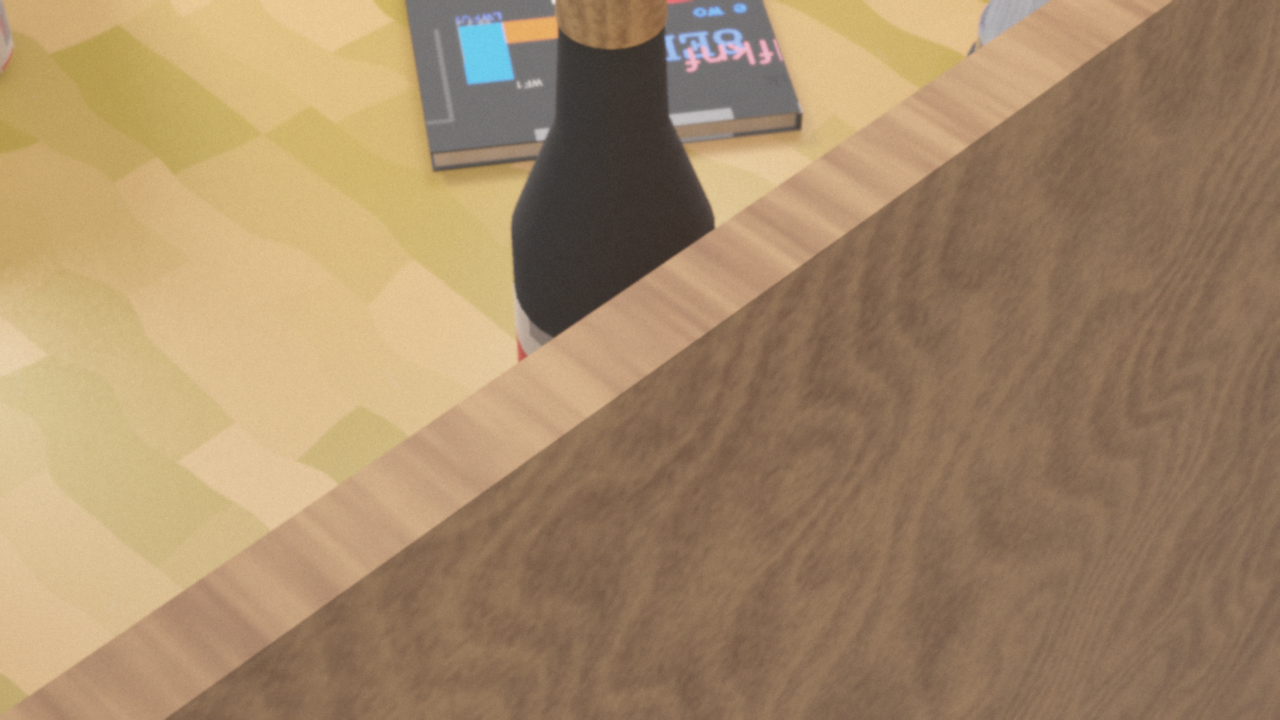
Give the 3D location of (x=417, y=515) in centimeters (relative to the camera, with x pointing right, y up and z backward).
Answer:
(-4.1, -2.9, -39.0)

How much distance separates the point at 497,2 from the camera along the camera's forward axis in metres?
0.906

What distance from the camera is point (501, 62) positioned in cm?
87.8

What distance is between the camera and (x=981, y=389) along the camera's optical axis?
542 millimetres

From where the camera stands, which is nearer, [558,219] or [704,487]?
[704,487]

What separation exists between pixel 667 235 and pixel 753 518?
0.136m

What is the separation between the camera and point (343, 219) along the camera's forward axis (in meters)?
0.827

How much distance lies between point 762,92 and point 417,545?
19.92 inches

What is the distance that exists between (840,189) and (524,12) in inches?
18.55

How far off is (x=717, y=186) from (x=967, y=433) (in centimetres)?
30.8

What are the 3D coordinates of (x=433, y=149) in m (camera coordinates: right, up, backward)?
(-0.082, 0.083, -0.840)

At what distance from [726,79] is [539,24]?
0.282ft

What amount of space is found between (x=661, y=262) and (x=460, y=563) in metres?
0.213

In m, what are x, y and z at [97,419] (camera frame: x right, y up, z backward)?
(-0.193, -0.021, -0.754)

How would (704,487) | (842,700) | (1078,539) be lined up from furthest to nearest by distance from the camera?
(1078,539), (842,700), (704,487)

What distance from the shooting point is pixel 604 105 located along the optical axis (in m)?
0.571

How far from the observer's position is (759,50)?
0.884 m

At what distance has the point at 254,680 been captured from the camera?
37.3 centimetres

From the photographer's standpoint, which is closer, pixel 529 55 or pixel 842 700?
pixel 842 700

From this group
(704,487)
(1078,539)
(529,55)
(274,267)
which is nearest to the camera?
(704,487)

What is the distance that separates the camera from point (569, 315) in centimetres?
61.1

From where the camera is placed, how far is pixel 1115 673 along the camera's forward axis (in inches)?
30.67

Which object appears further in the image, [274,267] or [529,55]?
[529,55]
